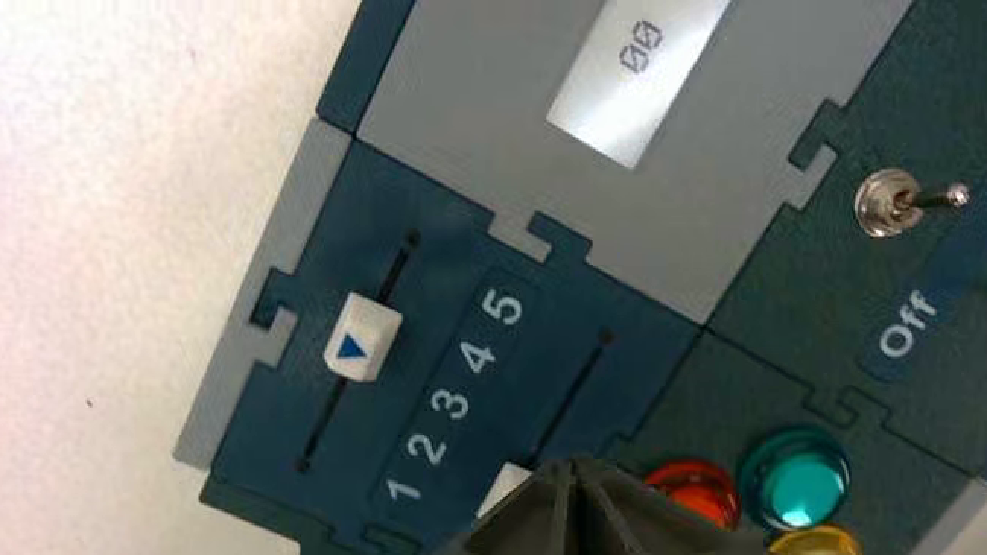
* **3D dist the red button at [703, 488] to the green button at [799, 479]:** 1.0 in
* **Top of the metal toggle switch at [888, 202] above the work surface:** 4.2 in
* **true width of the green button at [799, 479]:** 1.1 in
